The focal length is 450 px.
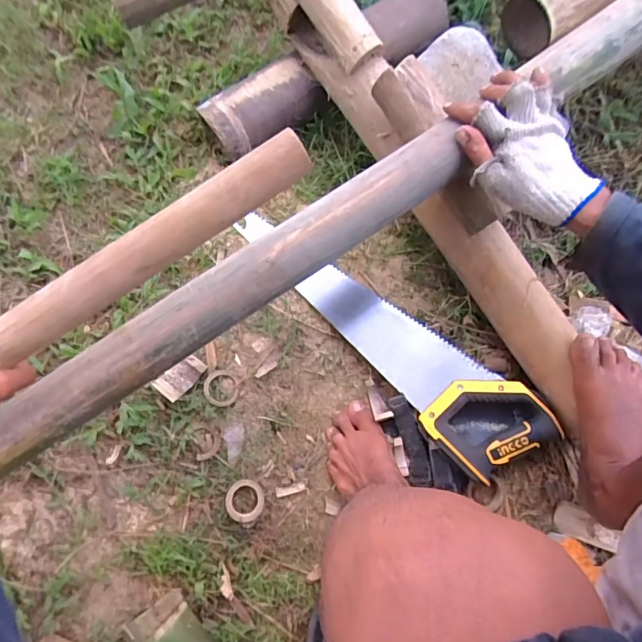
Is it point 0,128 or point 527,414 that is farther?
point 0,128

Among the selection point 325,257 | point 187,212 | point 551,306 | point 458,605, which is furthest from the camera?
point 551,306

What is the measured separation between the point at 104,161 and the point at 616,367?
82.6cm

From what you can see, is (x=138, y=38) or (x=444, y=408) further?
(x=138, y=38)

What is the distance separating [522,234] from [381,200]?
0.362 m

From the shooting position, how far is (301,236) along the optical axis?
0.477 metres

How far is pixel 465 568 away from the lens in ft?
0.542

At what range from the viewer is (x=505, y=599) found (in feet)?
0.511

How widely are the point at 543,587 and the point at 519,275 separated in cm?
51.6

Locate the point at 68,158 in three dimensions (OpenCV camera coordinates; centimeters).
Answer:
(-41.4, -26.7, 74.4)

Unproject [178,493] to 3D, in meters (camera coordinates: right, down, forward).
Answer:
(-0.204, 0.245, 0.646)

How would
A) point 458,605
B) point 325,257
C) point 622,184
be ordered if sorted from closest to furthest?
point 458,605
point 325,257
point 622,184

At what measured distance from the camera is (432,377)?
0.645 metres

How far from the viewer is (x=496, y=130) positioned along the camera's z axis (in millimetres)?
466

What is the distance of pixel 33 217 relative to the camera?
2.350 feet

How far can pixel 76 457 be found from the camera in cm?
64.9

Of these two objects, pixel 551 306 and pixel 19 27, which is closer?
pixel 551 306

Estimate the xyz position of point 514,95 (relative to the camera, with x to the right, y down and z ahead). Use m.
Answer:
(0.195, -0.227, 0.457)

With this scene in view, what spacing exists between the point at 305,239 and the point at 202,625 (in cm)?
51.8

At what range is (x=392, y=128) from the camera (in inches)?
24.43

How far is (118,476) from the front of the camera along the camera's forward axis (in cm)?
65.0

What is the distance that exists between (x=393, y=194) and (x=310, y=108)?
333mm

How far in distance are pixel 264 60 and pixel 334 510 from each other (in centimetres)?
76.4
